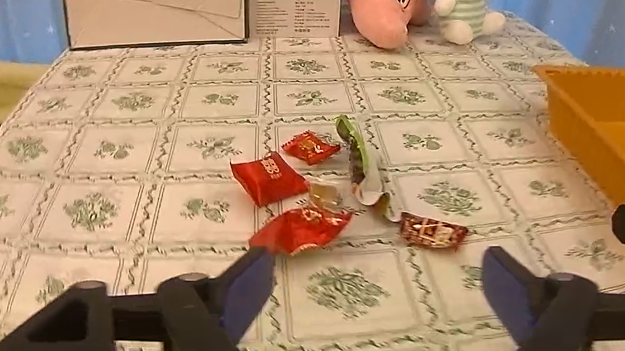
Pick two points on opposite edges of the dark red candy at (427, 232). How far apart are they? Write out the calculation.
True size ≈ 4.8 cm
Endpoints: (399, 226), (463, 241)
Size in the image = √((463 - 399)² + (241 - 226)²) = 66 px
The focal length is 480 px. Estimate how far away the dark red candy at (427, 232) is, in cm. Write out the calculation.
Depth = focal length · true size / size in the image = 480 · 4.8 / 66 = 34.9 cm
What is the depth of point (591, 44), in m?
0.99
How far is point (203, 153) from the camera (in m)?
0.41
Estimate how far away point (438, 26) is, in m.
0.76
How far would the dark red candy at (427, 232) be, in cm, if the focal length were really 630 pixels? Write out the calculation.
Depth = focal length · true size / size in the image = 630 · 4.8 / 66 = 45.8 cm
